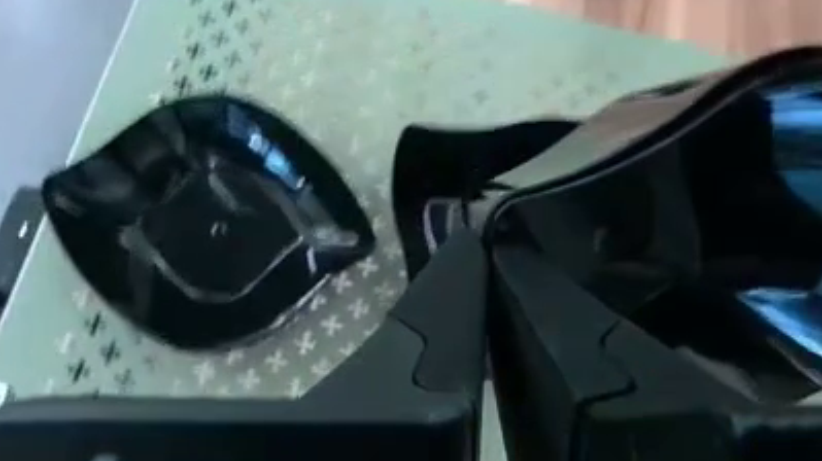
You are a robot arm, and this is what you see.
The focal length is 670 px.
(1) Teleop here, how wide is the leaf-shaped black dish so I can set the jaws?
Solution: 3.3 inches.
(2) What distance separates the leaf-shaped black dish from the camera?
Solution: 9.0 inches.
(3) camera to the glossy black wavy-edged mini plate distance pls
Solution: 5.2 inches.
